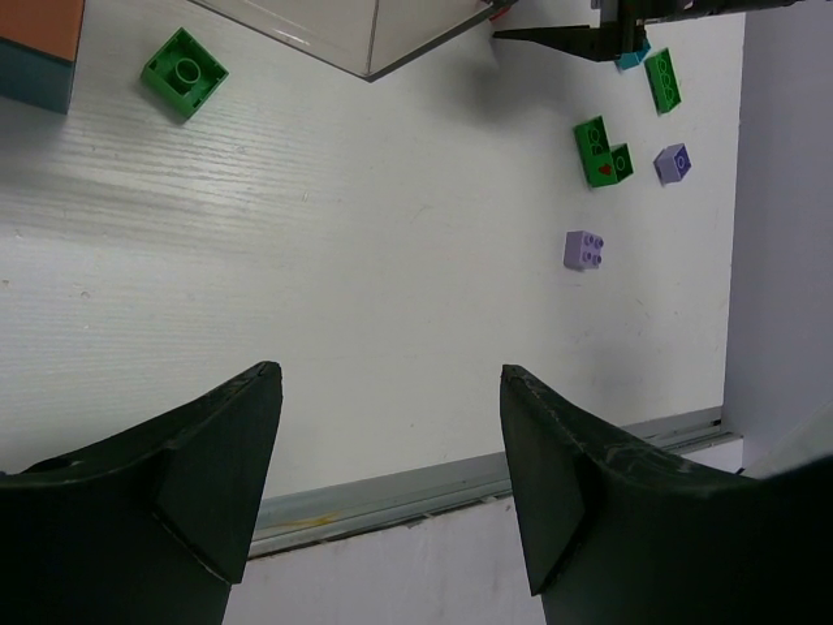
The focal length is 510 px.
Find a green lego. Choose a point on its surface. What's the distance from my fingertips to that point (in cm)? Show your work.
Where the fingertips would meet: pixel (388, 375), depth ≈ 14.9 cm
Green lego: pixel (180, 72), depth ≈ 28.3 cm
Ahead = object depth − fingertip depth = 28.3 − 14.9 = 13.4 cm
Right of the fingertips ≈ -12.2 cm
Down from the fingertips ≈ -15.4 cm
Total distance = √(ahead² + right² + down²) = √(13.4² + (-12.2)² + (-15.4)²) = 23.8 cm
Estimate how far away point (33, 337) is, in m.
0.261
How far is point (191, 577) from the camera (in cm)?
9.0
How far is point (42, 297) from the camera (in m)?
0.262
